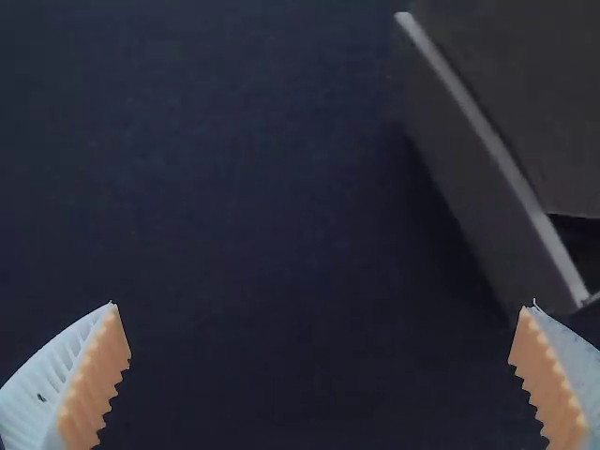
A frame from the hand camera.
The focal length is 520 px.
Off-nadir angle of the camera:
19°
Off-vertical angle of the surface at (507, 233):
1°
